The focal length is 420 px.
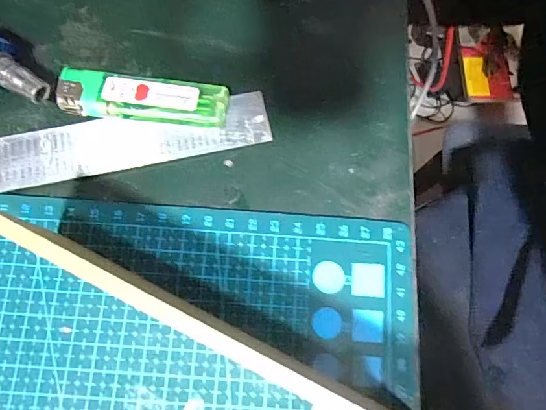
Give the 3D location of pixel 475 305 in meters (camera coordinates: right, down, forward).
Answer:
(0.168, 0.084, 0.349)

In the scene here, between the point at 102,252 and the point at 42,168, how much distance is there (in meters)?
0.049

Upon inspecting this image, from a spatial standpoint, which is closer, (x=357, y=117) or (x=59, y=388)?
(x=59, y=388)

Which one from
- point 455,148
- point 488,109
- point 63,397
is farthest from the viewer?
point 488,109

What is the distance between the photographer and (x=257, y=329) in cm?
17.4

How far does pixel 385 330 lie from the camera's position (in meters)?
0.176

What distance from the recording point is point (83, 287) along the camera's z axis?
0.176 meters

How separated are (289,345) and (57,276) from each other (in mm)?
101

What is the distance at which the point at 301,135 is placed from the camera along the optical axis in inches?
7.85

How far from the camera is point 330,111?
0.204 metres

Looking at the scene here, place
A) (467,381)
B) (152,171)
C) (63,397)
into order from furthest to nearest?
1. (467,381)
2. (152,171)
3. (63,397)

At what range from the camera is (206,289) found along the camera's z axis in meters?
0.177

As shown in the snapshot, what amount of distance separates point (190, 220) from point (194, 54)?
8.5cm

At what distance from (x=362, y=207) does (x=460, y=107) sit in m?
0.962

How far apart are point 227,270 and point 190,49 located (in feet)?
0.366

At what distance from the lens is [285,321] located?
0.575 feet

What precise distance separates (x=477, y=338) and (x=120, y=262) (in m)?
0.290

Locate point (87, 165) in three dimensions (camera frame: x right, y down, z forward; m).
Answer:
(-0.084, -0.018, 0.190)

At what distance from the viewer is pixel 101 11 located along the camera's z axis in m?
0.213

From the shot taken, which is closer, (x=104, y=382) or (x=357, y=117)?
(x=104, y=382)

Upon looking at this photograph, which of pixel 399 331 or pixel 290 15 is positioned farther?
pixel 290 15

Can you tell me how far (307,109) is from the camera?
0.204 metres

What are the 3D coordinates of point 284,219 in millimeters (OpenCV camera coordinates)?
(5, 6, 186)
